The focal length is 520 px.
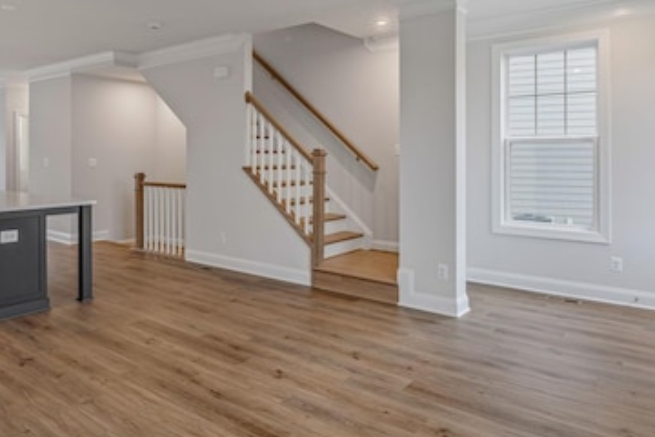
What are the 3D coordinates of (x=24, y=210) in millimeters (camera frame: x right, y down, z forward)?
(-2383, -71, 3948)

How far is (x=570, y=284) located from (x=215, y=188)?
3.76 meters

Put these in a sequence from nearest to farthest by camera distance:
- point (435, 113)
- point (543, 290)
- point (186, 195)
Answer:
1. point (435, 113)
2. point (543, 290)
3. point (186, 195)

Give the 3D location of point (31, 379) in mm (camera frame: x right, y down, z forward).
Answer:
(-1678, 903, 2918)

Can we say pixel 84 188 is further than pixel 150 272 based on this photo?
Yes

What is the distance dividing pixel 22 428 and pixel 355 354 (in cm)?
189

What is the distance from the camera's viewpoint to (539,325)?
405cm

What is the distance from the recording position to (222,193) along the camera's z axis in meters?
5.86

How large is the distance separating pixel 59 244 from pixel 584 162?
6654 millimetres

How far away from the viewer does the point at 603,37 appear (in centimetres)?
443

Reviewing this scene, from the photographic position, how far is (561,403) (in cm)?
284

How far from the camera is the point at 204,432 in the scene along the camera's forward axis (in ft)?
8.02

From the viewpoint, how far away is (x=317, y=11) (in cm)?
460

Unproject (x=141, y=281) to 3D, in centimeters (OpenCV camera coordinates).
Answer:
(-190, 62, 523)

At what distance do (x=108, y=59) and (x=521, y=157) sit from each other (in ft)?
16.5

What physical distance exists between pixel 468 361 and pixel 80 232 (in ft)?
10.8

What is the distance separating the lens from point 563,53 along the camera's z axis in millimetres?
4704

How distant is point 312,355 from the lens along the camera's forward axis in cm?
338

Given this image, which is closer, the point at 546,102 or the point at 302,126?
the point at 546,102

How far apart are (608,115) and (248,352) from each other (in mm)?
3547

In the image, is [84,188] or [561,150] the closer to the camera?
[561,150]

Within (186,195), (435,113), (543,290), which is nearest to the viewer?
(435,113)

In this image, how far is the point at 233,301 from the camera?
4590 millimetres
